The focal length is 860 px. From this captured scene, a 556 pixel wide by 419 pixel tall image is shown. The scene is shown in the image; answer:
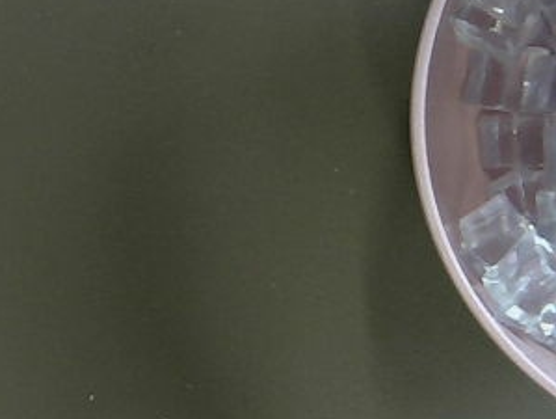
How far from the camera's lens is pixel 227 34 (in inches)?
13.57

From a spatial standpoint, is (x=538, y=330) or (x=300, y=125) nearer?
(x=538, y=330)

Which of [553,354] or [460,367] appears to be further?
[460,367]

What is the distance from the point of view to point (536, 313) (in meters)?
0.286

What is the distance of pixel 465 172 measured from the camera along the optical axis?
1.065 ft

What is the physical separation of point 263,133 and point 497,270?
109 mm

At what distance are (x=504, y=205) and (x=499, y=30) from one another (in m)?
0.059

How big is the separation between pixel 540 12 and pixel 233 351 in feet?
0.567

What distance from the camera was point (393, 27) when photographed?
346 millimetres

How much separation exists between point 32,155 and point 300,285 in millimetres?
122

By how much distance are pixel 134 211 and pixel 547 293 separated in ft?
0.522

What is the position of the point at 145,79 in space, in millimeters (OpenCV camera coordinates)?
(-54, -53, 345)

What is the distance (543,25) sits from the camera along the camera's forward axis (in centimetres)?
28.9

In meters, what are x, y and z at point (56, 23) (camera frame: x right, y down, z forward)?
(-0.090, -0.076, 0.342)

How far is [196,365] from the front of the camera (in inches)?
13.87

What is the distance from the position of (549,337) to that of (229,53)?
16.0cm

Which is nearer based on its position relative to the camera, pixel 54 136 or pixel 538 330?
pixel 538 330

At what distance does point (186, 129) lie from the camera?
34.6 cm

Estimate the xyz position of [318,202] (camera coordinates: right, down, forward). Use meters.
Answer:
(0.016, -0.003, 0.349)

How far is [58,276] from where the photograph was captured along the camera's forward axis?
34.8 cm

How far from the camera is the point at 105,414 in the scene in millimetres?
352
